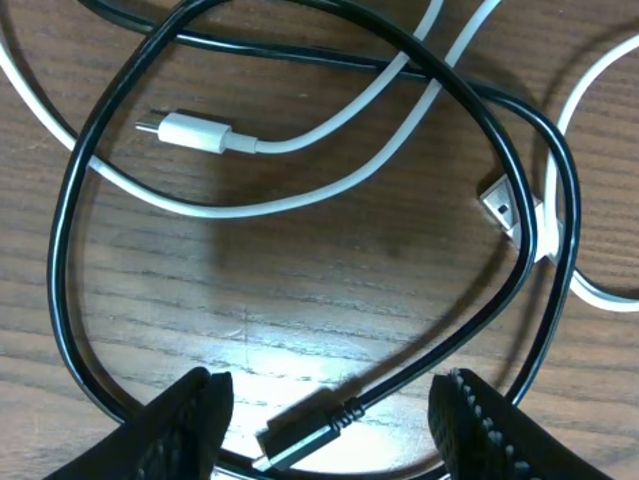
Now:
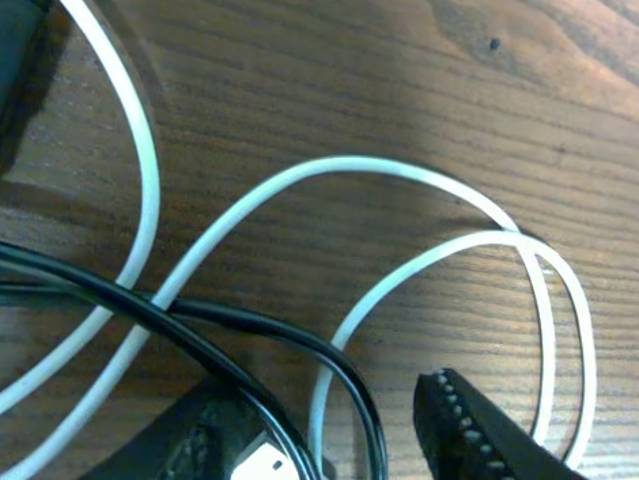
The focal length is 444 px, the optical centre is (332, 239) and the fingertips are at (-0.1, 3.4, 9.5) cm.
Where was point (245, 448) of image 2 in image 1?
[486, 189]
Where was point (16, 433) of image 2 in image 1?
[349, 154]
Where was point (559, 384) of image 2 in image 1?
out of view
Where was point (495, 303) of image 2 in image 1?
out of view
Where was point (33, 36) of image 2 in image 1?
out of view
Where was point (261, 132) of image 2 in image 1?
out of view
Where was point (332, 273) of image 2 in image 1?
[564, 51]
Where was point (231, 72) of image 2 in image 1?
out of view
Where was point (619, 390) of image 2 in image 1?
out of view
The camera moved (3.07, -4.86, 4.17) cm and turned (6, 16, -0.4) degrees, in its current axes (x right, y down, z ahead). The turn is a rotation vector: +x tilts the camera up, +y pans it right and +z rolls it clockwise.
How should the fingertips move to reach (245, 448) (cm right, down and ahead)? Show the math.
In image 1: (486, 189)
Lens distortion: small
Without the rotation = (486, 189) rotated by (-6, -16, 0.4) degrees = (356, 238)
Parallax in y = 238 − 448 = -210 px
Pixels from centre = 238 − 239 = -1 px
Depth = (focal length × move down − pixels from centre × move ahead) / parallax = (444 × (-4.86) − (-1) × 4.17) / (-210) = (-2157.84 − (-4.17)) / (-210) = -2153.67 / (-210) = 10.3 cm
Right of the camera = (x − centre x) × depth / focal length = (245 − 332) × 10.3 / 444 = -2.0 cm
Down from the camera = (y − centre y) × depth / focal length = (448 − 239) × 10.3 / 444 = 4.8 cm
From the fingertips = (right, down, depth) − fingertips = (-2.0, 4.8, 10.3) − (-0.1, 3.4, 9.5) = (-1.9, 1.4, 0.8) cm
Would the fingertips close on that exact spot? maybe
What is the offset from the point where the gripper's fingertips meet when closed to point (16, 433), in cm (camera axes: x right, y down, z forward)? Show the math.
In image 1: (349, 154)
Lens distortion: small
Without the rotation = (349, 154) rotated by (-6, -16, 0.4) degrees = (224, 200)
Parallax in y = 200 − 433 = -233 px
Pixels from centre = 200 − 239 = -39 px
Depth = (focal length × move down − pixels from centre × move ahead) / parallax = (444 × (-4.86) − (-39) × 4.17) / (-233) = (-2157.84 − (-162.63)) / (-233) = -1995.21 / (-233) = 8.6 cm
Right of the camera = (x − centre x) × depth / focal length = (16 − 332) × 8.6 / 444 = -6.1 cm
Down from the camera = (y − centre y) × depth / focal length = (433 − 239) × 8.6 / 444 = 3.8 cm
From the fingertips = (right, down, depth) − fingertips = (-6.1, 3.8, 8.6) − (-0.1, 3.4, 9.5) = (-6.0, 0.4, -0.9) cm
Would the fingertips close on that exact spot? no
